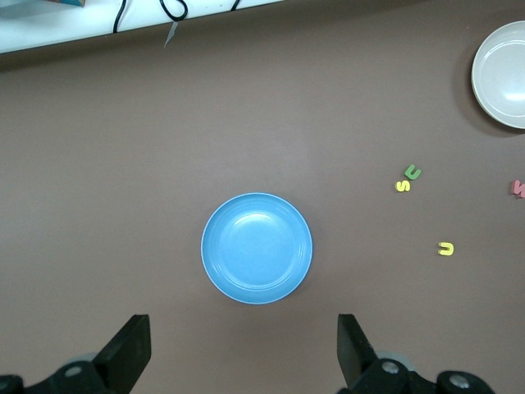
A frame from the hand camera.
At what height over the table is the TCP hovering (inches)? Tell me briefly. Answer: I'd estimate 17 inches.
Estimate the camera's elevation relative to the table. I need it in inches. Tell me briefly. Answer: It's 23 inches up.
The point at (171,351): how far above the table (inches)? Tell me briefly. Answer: It's 0 inches up.
